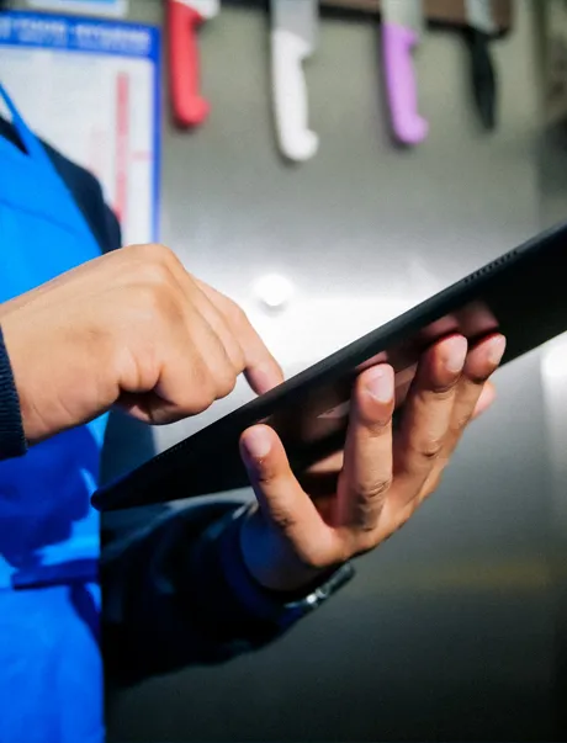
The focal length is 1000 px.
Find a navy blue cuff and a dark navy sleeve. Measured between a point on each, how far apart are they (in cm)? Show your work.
Navy blue cuff: at (264, 596), depth ≈ 46.0 cm
Dark navy sleeve: at (187, 595), depth ≈ 49.4 cm
Gap across the image ≈ 3.9 cm
Depth gap = 49.4 - 46.0 = 3.4 cm
Distance = sqrt(gap across the image^2 + depth gap^2) = sqrt(3.9^2 + 3.4^2) = 5.2 cm
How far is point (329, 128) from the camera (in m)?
0.597
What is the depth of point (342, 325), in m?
0.580
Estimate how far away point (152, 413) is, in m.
0.363
